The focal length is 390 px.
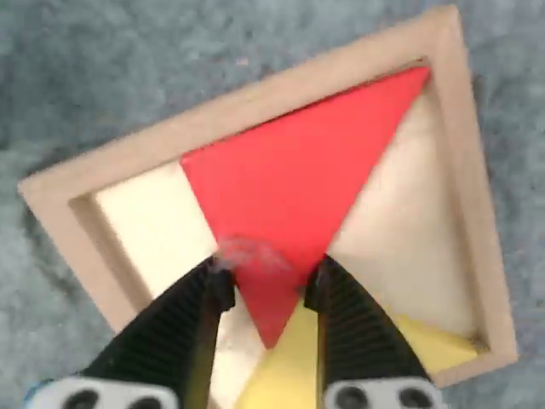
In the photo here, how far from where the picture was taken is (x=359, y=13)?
10.4 centimetres

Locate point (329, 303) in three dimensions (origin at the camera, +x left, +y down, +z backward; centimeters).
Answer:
(-1.6, 2.7, -10.1)

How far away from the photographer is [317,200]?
114 millimetres

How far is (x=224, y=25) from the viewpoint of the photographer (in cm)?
10.3

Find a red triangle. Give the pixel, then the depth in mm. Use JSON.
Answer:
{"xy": [297, 192], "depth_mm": 113}

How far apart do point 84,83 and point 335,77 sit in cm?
6.7

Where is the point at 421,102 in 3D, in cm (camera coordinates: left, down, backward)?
(-4.4, -2.8, -11.1)

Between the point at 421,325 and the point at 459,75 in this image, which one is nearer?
the point at 459,75

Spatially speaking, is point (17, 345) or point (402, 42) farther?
point (17, 345)

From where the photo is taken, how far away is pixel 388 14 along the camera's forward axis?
0.345 feet

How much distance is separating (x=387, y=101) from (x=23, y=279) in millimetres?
122

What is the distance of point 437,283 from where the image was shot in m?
0.133

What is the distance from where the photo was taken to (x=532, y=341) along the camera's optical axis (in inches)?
5.89

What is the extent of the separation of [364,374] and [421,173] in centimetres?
6.5

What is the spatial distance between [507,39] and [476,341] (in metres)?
0.102

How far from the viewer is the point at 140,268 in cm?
12.1

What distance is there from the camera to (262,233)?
0.117m
